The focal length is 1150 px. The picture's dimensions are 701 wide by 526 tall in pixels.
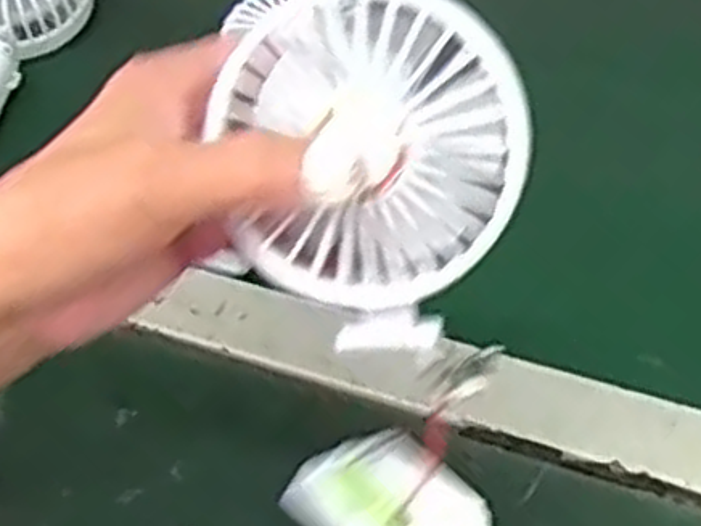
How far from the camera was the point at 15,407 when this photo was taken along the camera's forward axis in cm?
52.7

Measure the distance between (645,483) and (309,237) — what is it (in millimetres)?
259

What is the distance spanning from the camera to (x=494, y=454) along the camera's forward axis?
51.6 centimetres

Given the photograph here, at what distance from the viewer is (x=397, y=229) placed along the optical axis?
0.327 meters

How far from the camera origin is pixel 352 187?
30.9 centimetres

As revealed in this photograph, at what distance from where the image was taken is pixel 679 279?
1.937 feet

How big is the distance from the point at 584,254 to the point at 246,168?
313 mm

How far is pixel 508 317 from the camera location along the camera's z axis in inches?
23.06

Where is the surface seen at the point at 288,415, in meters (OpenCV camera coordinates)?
(-0.028, 0.069, 0.521)

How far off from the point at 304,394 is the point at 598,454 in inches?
5.25

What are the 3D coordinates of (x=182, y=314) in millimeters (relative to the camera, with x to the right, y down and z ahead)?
(-82, 25, 555)

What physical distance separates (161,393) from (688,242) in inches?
10.69

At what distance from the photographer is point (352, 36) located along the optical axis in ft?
1.025

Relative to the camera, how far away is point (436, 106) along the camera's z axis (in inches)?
12.19

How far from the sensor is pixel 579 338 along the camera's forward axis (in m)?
0.597

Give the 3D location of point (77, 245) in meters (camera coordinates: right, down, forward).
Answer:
(-0.074, -0.005, 0.306)

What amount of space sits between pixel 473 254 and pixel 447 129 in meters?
0.035
